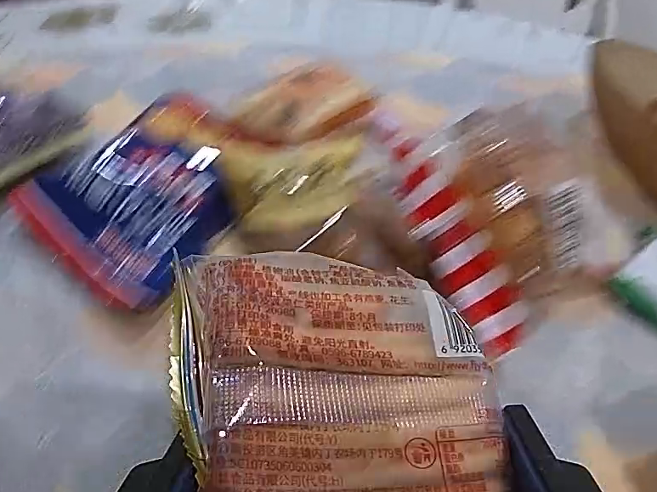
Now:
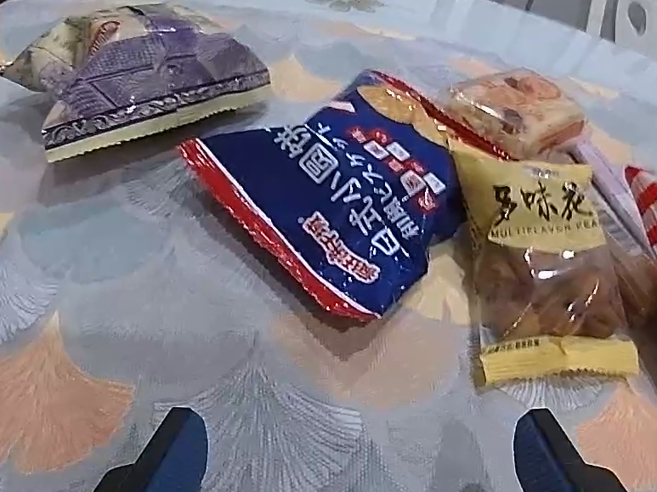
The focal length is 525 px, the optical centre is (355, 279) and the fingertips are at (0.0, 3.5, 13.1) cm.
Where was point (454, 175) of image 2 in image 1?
[221, 173]
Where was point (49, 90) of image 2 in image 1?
out of view
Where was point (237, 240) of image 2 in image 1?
[57, 261]
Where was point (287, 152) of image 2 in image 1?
[79, 188]
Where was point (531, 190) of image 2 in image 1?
[278, 175]
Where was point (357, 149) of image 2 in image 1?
[134, 171]
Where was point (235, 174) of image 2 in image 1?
[46, 211]
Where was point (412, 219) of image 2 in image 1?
[179, 220]
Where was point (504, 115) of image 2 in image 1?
[288, 107]
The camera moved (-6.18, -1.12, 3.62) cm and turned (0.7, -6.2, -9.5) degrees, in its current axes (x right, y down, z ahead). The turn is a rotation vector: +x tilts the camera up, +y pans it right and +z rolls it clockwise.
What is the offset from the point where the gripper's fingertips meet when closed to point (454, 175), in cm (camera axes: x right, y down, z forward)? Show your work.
In image 1: (221, 173)
Lens distortion: small
With the camera's turn undone = (221, 173) rotated by (-0.7, 6.2, 9.5) degrees = (298, 166)
Parallax in x = 298 - 454 = -156 px
Pixels from centre = 298 - 355 = -57 px
Depth = (focal length * move right - pixels from centre * move ahead) / parallax = (525 * (-6.18) - (-57) * 3.62) / (-156) = (-3244.5 - (-206.34)) / (-156) = -3038.16 / (-156) = 19.5 cm
Right of the camera = (x - centre x) * depth / focal length = (454 - 355) * 19.5 / 525 = 3.7 cm
Down from the camera = (y - centre y) * depth / focal length = (175 - 279) * 19.5 / 525 = -3.9 cm
Offset = (right, down, depth) - fingertips = (3.7, -3.9, 19.5) - (0.0, 3.5, 13.1) = (3.7, -7.4, 6.4) cm
Would the fingertips close on that exact spot? no
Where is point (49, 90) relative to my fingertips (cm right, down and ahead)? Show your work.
In image 1: out of view, so can't triangulate
Estimated depth: about 18.0 cm
Right of the camera: about -12.7 cm
Down from the camera: about -7.8 cm
Offset = (right, down, depth) - fingertips = (-12.7, -7.8, 18.0) - (0.0, 3.5, 13.1) = (-12.7, -11.3, 4.9) cm
Would the fingertips close on that exact spot? no
